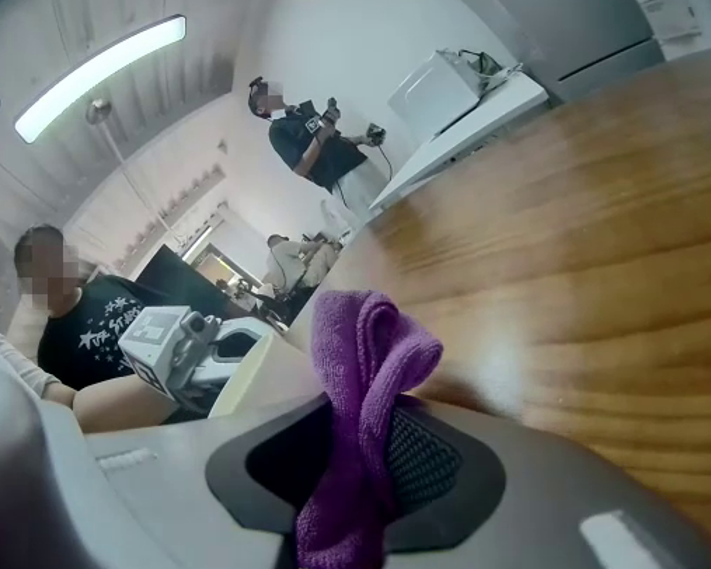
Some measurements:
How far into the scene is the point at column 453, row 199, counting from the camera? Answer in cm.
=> 28.2 cm
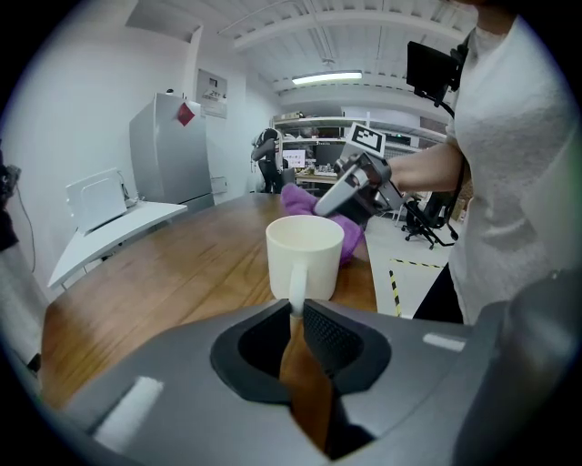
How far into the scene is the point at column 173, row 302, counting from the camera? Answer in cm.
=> 14.2 cm
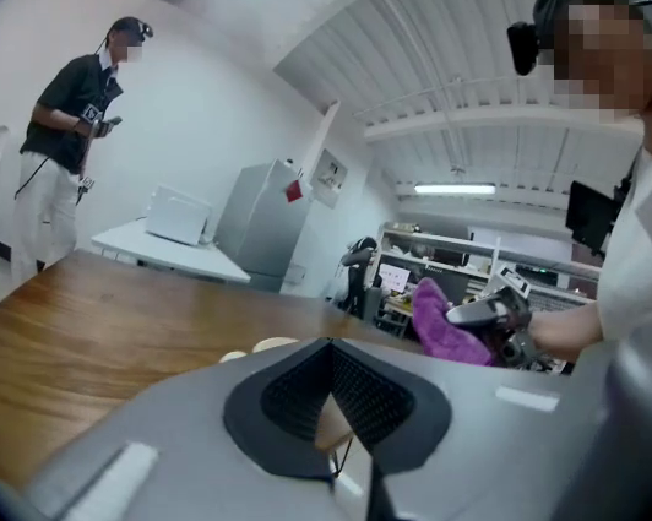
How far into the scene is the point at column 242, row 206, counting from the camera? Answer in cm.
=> 132.4 cm
